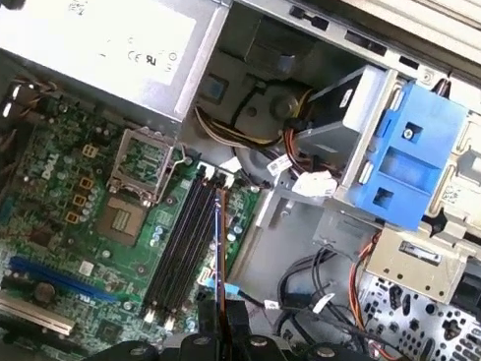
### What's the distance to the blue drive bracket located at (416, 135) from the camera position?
The depth is 23.6 cm.

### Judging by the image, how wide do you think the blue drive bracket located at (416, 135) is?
My estimate is 4.5 cm.

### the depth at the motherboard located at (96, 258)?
Looks like 38.6 cm.

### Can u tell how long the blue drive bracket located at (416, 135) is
I'd say 8.1 cm.

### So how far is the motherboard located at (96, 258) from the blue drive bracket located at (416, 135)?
approx 29.3 cm

